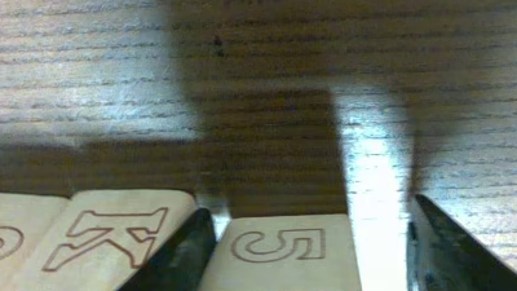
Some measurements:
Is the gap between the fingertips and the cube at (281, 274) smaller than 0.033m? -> yes
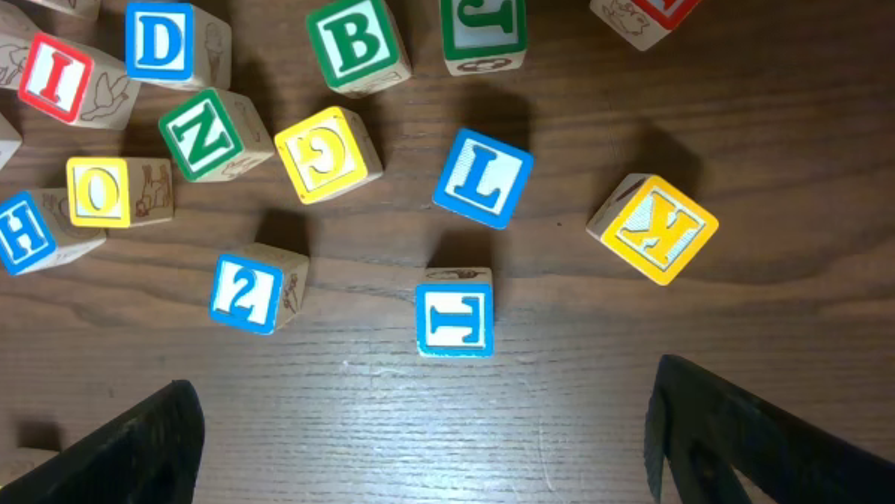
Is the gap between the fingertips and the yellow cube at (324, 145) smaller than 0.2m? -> yes
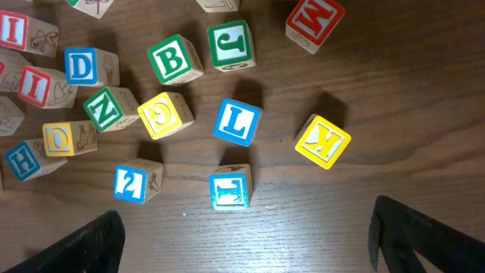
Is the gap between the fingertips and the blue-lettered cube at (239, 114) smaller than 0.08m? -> no
